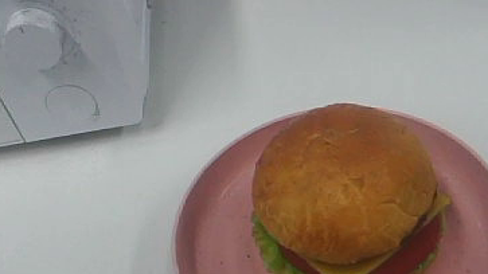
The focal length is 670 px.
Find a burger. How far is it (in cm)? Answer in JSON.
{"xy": [348, 204], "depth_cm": 33.1}
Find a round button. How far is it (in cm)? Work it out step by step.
Location: (71, 104)
Endpoints: (46, 103), (96, 103)
Size in pixels = 96 − 46 = 50 px
Physical size ≈ 3.5 cm
Depth = focal length × physical size ÷ size in pixels = 670 × 3.5 ÷ 50 = 46.9 cm
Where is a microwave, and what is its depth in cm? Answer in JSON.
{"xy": [3, 14], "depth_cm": 43.2}
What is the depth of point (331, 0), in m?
0.630
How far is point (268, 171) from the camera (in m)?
0.363
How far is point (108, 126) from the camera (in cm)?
51.0
